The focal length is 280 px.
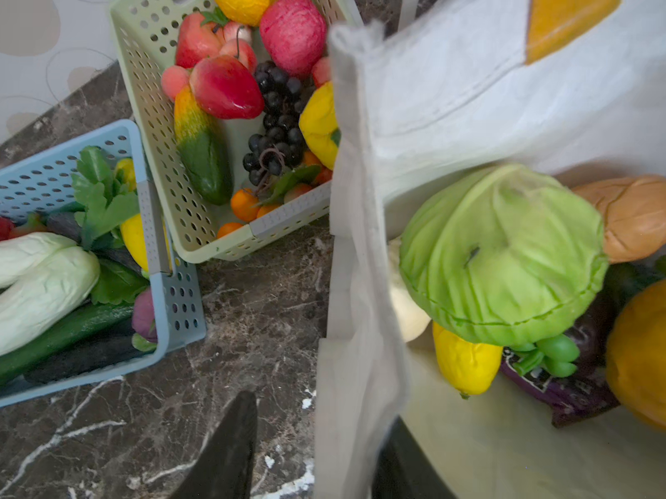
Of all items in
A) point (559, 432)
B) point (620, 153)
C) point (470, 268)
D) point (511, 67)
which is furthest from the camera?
point (559, 432)

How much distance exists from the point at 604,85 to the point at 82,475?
0.509m

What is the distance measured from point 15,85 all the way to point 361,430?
57.1 centimetres

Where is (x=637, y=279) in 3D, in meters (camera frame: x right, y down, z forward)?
(0.189, 0.018, 0.192)

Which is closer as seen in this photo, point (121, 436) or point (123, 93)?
point (121, 436)

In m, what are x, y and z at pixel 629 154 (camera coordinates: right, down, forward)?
(0.159, -0.048, 0.166)

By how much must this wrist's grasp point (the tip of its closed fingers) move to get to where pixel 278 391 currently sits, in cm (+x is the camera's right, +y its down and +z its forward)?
(-4.7, 8.1, 18.2)

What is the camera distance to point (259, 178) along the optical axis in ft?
0.903

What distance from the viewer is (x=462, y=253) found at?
0.147 meters

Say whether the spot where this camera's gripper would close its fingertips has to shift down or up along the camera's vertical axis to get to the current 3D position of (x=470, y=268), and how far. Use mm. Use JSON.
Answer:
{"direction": "up", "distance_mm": 42}

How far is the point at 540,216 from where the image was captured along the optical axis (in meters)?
0.136

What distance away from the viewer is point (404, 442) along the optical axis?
0.072 metres

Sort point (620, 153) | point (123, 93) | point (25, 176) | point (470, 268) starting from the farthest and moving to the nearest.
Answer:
point (123, 93) > point (25, 176) > point (620, 153) > point (470, 268)

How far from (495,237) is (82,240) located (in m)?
0.347

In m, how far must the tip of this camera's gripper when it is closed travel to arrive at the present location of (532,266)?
0.114

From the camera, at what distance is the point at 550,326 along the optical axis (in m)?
0.140

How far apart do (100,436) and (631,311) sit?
46.9 centimetres

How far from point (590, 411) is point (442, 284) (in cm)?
14.5

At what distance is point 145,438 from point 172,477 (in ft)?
0.154

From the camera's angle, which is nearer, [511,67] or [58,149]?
[511,67]

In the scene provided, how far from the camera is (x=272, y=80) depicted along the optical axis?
11.14 inches

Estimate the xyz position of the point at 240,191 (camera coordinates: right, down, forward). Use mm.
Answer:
(-96, -55, 278)

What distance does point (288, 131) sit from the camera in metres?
0.273

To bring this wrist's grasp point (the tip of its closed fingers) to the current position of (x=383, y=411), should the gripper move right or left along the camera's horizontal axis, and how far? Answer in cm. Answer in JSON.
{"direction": "right", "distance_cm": 2.1}

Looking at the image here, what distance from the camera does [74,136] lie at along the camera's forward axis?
1.165ft

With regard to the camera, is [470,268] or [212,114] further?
[212,114]

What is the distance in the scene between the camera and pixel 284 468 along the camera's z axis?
26.3 centimetres
